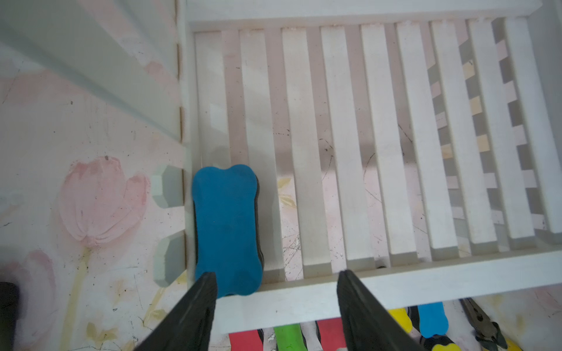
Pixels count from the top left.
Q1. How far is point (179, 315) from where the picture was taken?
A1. 6.7cm

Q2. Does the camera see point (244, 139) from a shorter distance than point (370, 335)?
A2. no

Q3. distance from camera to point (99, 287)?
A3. 24.4cm

